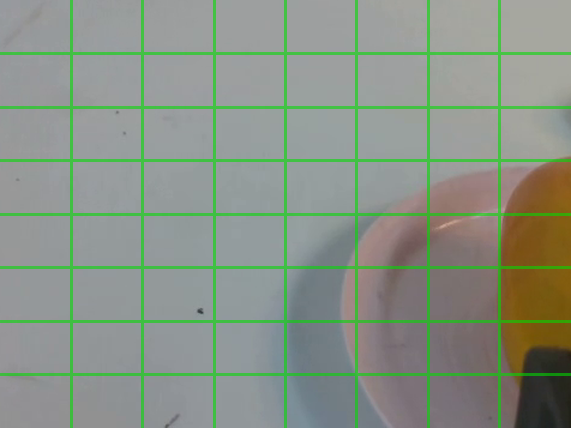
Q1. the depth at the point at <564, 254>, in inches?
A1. 8.9 inches

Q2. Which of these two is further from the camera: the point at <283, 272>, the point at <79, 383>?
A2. the point at <283, 272>

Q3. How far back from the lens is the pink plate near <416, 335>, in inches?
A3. 10.7 inches

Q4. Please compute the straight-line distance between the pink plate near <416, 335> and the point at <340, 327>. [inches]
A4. 1.2 inches

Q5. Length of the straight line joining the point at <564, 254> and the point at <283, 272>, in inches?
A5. 4.6 inches

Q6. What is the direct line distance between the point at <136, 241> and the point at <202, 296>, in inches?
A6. 1.8 inches

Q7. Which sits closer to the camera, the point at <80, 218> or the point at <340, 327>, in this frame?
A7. the point at <340, 327>

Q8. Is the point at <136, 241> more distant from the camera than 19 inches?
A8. nope

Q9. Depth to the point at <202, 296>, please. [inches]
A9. 11.5 inches

